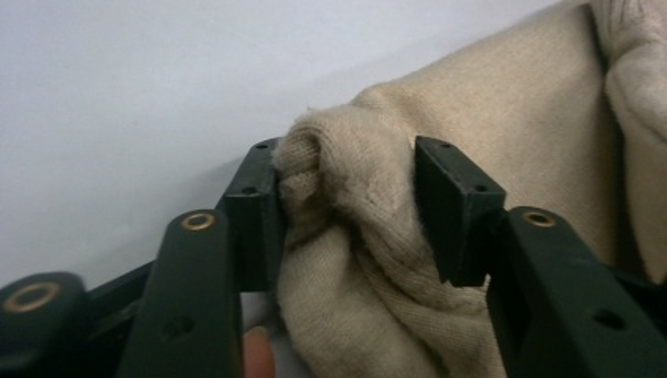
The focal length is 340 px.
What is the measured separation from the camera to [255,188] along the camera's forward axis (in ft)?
0.251

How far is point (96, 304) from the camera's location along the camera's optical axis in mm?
60

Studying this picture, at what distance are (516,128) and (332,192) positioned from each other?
0.099 metres

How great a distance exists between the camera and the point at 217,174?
0.327ft

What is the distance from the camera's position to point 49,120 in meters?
0.095

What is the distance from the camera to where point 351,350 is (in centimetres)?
8.1

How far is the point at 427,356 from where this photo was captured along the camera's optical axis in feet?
0.293

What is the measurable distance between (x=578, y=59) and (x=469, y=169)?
0.150 metres

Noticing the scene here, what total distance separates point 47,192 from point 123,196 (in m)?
0.017

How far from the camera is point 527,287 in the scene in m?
0.061

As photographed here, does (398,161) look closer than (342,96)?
Yes

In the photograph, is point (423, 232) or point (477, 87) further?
point (477, 87)

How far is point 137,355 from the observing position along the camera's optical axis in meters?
0.044

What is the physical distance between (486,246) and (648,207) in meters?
0.113

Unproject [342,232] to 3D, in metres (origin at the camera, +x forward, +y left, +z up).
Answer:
(0.093, -0.002, -0.012)

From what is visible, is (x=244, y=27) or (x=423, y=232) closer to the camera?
(x=423, y=232)

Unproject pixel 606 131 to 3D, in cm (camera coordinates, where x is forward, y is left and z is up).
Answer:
(16.5, -13.3, 2.8)
